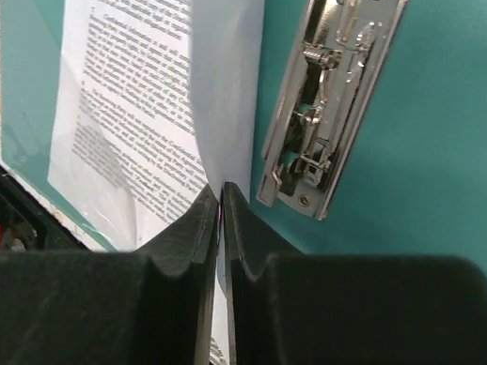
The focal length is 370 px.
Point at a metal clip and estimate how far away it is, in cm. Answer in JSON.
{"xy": [353, 8], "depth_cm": 13.6}
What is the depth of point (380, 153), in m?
0.14
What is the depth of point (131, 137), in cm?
22.4
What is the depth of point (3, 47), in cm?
29.7
